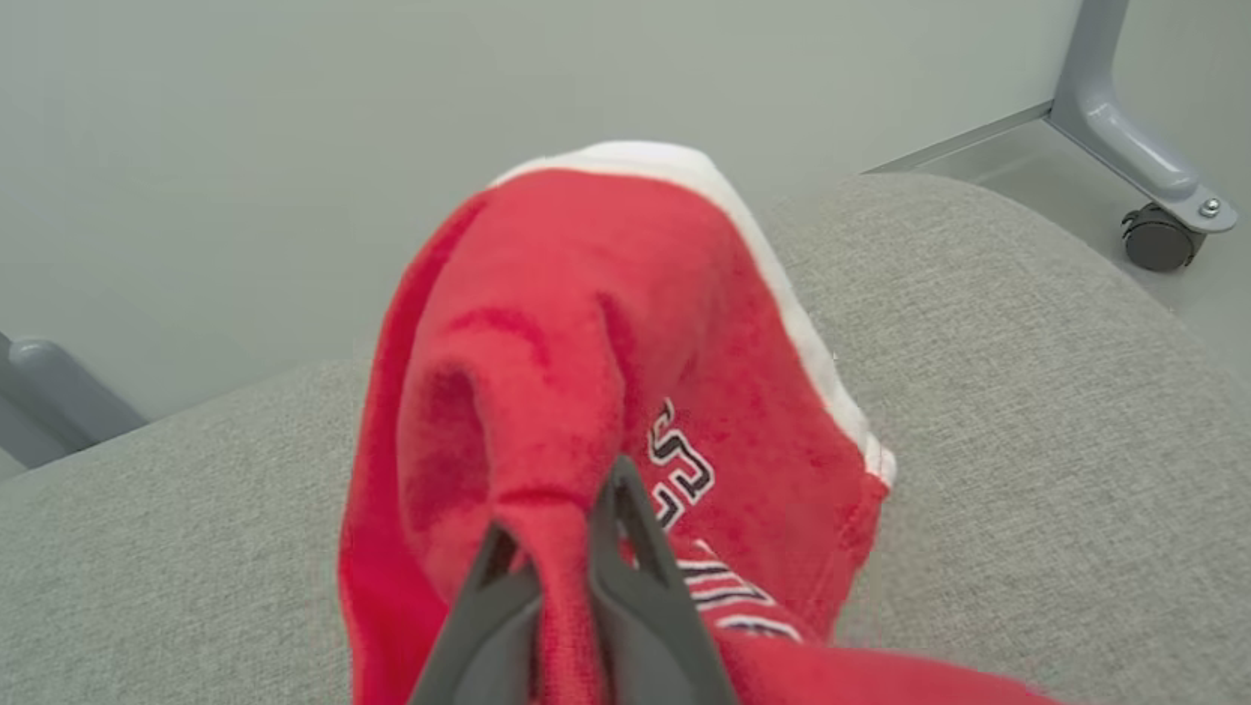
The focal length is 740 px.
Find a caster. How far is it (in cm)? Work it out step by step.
Position in the image: (1163, 244)
Opposite edges: (1122, 220), (1190, 262)
Size in pixels = √((1190 - 1122)² + (262 - 220)²) = 80 px
Actual size ≈ 7.7 cm
Distance = focal length · actual size / size in pixels = 740 · 7.7 / 80 = 71.2 cm
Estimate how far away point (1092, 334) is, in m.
0.25
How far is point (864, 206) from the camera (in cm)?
31.0
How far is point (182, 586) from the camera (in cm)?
24.7
